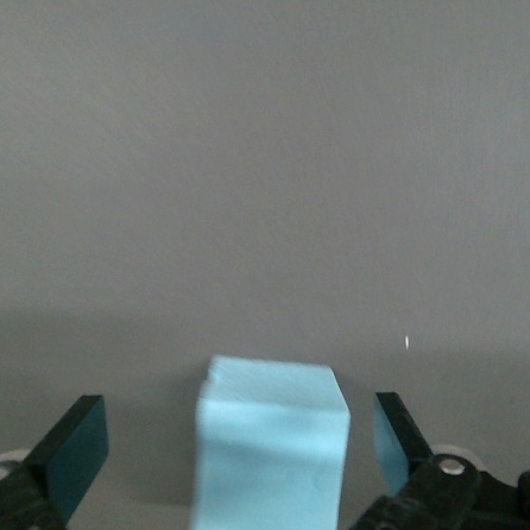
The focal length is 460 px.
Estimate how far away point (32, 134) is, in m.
0.215
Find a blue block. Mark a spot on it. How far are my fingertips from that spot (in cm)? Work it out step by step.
Where the fingertips would meet: pixel (242, 424), depth ~ 16.4 cm
Blue block: pixel (270, 440), depth ~ 16.4 cm
Forward = object depth - fingertip depth = 16.4 - 16.4 = 0.0 cm
Right of the fingertips ~ 1.0 cm
Down from the fingertips ~ 0.6 cm
Total distance = sqrt(forward**2 + right**2 + down**2) = sqrt(0.0**2 + 1.0**2 + 0.6**2) = 1.2 cm
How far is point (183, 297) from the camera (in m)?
0.213
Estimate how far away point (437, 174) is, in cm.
20.9
